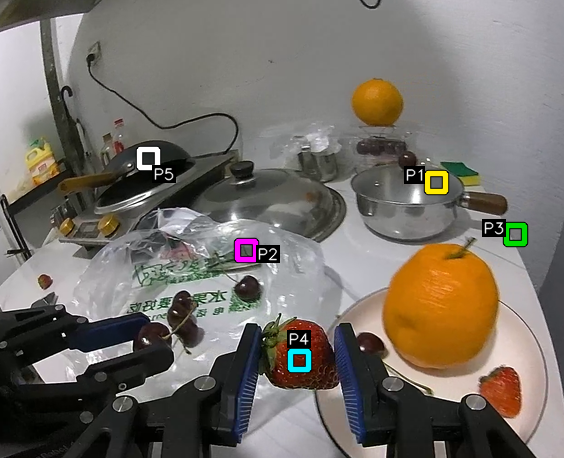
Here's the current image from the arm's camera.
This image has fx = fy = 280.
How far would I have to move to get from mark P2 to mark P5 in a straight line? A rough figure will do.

roughly 47 cm

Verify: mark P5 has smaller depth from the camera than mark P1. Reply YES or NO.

NO

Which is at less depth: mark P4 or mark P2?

That's mark P4.

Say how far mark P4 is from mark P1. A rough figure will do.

That's roughly 37 cm.

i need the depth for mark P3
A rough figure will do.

I'd estimate 55 cm.

